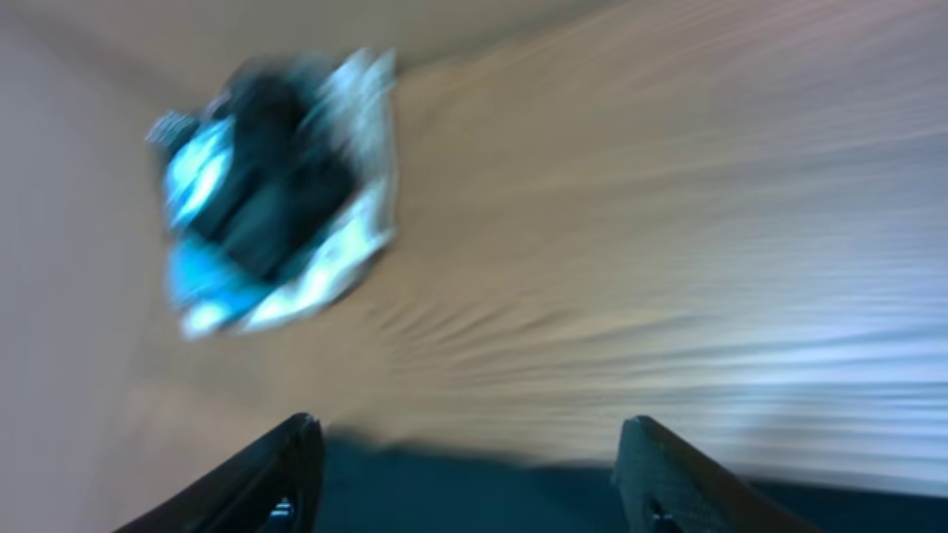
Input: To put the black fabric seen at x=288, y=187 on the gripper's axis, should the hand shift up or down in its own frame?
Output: Down
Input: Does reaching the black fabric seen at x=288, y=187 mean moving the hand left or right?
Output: Left
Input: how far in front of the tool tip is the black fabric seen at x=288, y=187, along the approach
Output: 31.5 centimetres
